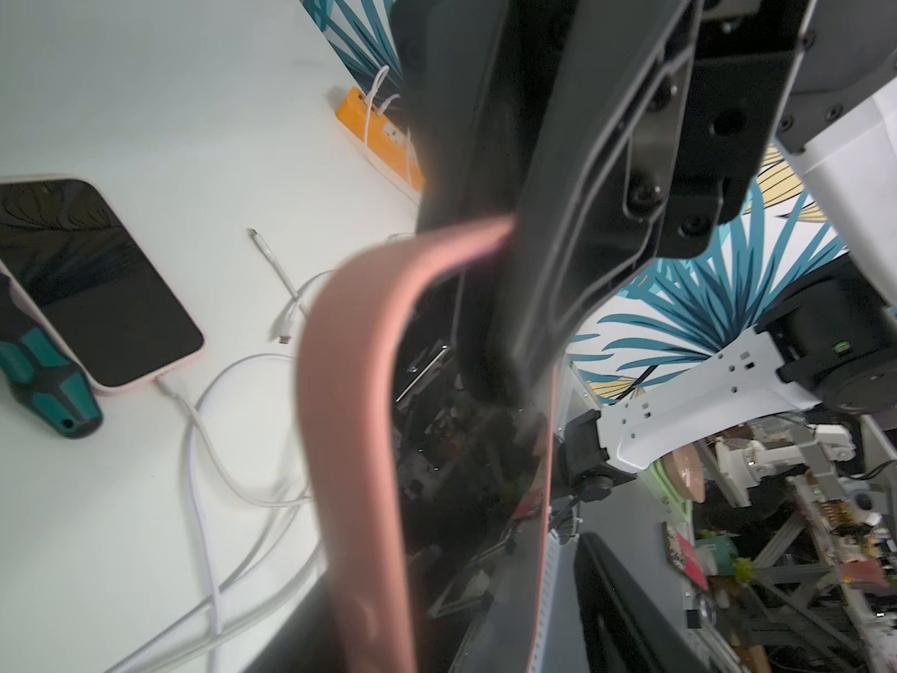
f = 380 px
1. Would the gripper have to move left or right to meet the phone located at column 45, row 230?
left
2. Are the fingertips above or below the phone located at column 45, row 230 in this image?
below
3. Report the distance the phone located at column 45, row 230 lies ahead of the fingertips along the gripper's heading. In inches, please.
8 inches
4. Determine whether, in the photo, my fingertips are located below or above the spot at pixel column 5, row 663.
above
